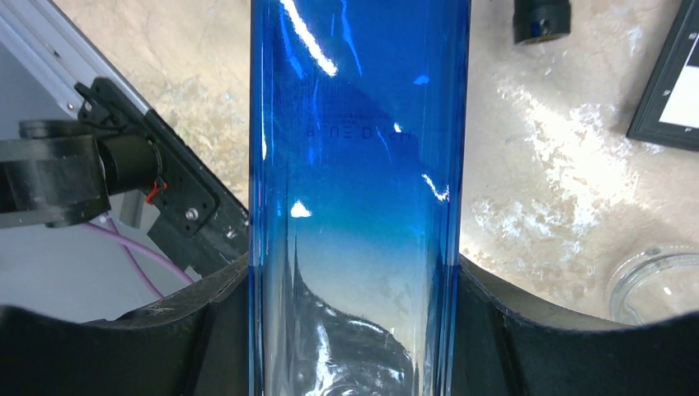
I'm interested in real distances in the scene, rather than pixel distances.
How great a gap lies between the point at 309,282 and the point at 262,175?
33 millimetres

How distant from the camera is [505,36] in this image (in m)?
0.276

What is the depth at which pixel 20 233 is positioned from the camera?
52.8cm

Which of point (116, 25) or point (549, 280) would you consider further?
point (116, 25)

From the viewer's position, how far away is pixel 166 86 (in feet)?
1.266

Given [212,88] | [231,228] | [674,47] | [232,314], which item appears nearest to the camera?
[232,314]

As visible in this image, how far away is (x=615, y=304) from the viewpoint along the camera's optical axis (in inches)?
11.88

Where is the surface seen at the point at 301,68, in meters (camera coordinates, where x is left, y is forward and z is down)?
(0.015, 0.096, -0.036)

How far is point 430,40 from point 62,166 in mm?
319

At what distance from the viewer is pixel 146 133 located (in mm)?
389

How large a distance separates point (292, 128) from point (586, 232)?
0.950 feet

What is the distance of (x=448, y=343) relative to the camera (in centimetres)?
10.4

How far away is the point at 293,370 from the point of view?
0.347 feet

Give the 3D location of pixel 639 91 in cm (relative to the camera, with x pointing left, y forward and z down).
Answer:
(-20.7, 25.9, -8.1)

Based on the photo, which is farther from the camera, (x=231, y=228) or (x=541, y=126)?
(x=231, y=228)

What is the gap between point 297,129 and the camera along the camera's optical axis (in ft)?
0.323

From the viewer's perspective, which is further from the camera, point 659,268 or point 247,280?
point 659,268

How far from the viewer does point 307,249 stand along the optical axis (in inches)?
4.03

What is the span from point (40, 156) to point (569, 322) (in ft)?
1.178

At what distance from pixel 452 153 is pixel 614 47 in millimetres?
247

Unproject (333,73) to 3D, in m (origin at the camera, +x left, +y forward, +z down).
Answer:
(0.006, 0.096, -0.035)

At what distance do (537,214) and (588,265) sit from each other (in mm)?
61

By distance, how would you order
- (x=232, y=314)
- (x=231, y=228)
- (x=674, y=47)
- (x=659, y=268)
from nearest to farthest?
(x=232, y=314), (x=674, y=47), (x=659, y=268), (x=231, y=228)
